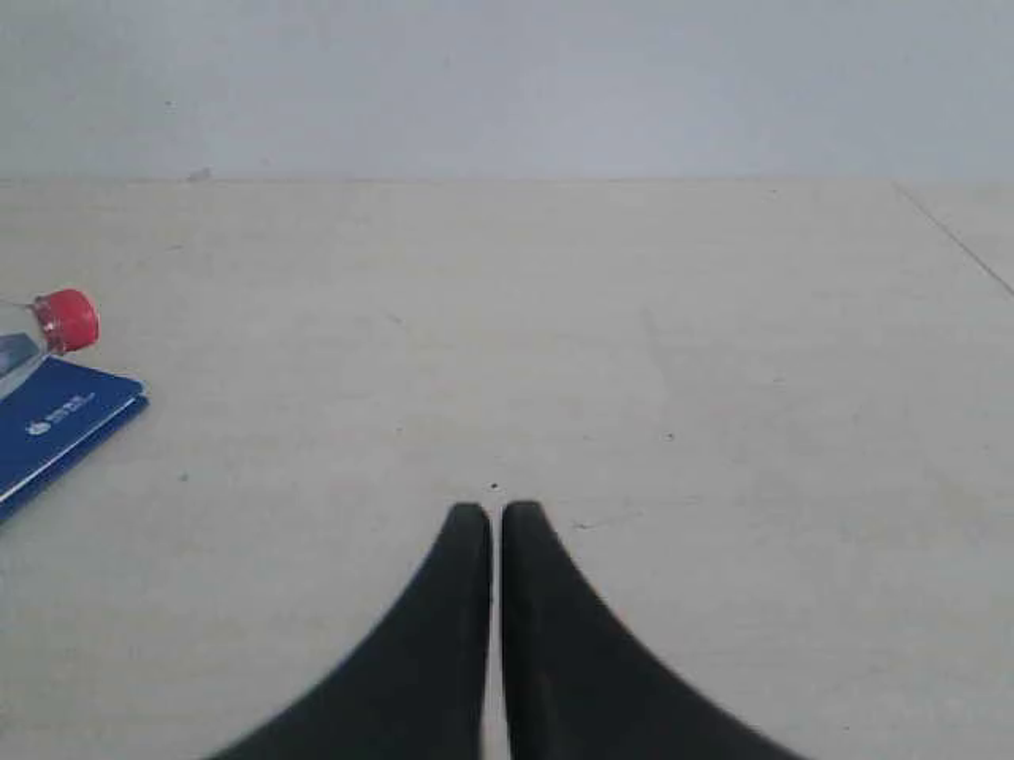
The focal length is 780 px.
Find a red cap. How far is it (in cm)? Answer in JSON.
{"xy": [68, 317], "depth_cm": 41.3}
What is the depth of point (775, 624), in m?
0.31
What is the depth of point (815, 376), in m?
0.45
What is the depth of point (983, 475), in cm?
38.2
